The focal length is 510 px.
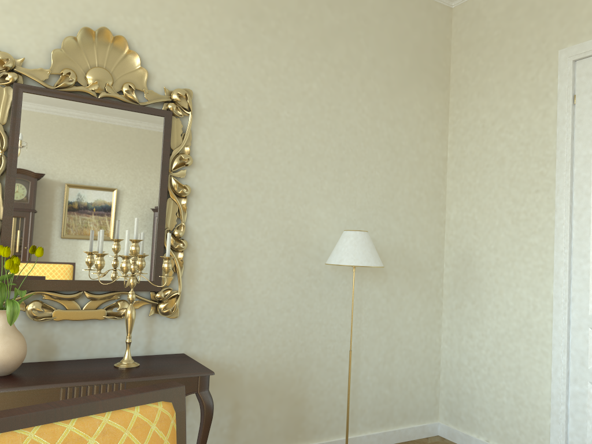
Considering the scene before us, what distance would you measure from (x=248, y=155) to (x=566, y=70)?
7.05 ft

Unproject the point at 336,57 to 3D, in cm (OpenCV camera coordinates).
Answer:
(29, -118, 367)

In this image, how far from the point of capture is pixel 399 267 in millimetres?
3922

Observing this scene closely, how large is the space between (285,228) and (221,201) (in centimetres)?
49

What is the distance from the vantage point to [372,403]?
3.76 metres

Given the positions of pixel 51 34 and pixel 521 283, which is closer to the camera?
pixel 51 34

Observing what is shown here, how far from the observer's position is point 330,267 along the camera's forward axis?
3.60 metres

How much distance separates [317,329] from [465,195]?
1.59m

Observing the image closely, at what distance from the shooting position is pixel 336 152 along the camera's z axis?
3648 millimetres

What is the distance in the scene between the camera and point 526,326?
137 inches

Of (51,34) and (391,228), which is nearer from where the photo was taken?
(51,34)

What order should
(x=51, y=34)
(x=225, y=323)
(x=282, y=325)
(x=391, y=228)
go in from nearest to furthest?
1. (x=51, y=34)
2. (x=225, y=323)
3. (x=282, y=325)
4. (x=391, y=228)

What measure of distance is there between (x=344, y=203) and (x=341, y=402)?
1.41 m

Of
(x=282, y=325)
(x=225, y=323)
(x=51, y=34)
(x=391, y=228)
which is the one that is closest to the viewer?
(x=51, y=34)

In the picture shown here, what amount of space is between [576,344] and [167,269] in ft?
8.28

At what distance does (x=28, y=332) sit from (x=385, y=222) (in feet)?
8.08

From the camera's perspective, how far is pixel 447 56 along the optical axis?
4.24 metres

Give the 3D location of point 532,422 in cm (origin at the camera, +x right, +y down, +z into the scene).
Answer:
(157, 133, 340)

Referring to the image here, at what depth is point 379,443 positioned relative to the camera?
12.3 ft

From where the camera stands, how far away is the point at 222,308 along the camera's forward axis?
319 cm

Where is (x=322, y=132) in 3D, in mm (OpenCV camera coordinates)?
(184, -630, 3593)

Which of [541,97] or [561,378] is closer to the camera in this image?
[561,378]

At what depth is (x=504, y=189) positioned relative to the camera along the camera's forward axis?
3.72 meters
